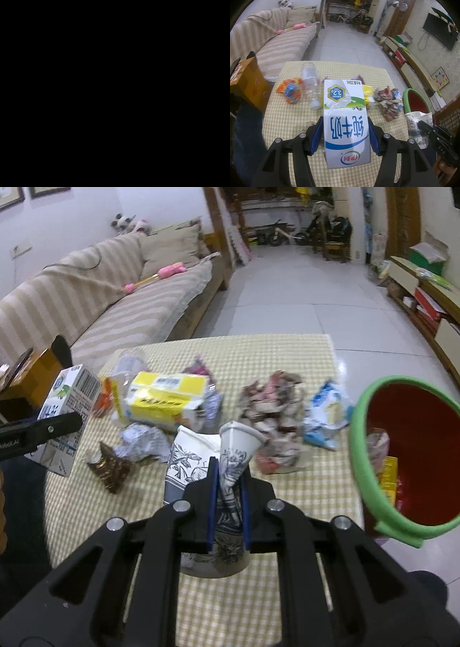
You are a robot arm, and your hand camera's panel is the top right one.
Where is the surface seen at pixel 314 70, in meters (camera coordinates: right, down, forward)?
(-0.102, -0.087, 0.275)

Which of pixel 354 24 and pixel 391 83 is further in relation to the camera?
pixel 354 24

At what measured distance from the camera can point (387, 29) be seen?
1.784 metres

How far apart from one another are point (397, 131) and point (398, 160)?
0.362 feet

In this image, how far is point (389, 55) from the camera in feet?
5.100

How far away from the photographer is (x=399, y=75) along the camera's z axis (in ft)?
4.332

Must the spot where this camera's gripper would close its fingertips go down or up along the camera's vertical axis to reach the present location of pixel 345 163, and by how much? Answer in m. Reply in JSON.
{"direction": "down", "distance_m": 0.036}

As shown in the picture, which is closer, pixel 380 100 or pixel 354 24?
pixel 380 100

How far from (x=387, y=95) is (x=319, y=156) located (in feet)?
0.928

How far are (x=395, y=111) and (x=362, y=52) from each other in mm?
1487

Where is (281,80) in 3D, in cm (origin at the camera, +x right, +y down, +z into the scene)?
(-25.3, -6.4, 28.2)

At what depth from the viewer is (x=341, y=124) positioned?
3.59 inches

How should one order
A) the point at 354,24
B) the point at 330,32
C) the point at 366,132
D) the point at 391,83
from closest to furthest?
the point at 366,132 < the point at 391,83 < the point at 330,32 < the point at 354,24

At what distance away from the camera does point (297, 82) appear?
0.741ft

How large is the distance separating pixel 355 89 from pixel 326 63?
327mm

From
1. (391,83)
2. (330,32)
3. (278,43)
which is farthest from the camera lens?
(330,32)

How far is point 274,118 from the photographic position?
20.3 centimetres

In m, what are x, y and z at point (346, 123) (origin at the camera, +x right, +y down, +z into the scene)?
(0.001, 0.028, 0.092)

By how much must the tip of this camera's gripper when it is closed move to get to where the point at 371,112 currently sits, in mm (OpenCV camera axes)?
(91, 18, 159)

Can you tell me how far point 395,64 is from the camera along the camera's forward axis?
1.444 meters

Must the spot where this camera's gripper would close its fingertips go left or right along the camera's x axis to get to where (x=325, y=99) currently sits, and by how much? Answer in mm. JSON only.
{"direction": "left", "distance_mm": 22}

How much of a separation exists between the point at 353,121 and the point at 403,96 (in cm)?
35.9

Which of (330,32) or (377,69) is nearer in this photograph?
(377,69)

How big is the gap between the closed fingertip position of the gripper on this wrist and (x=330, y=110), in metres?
0.043

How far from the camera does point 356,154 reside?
0.079 metres

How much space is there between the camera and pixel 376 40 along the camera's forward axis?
200.2 centimetres

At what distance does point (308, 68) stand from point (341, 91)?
21.8 centimetres
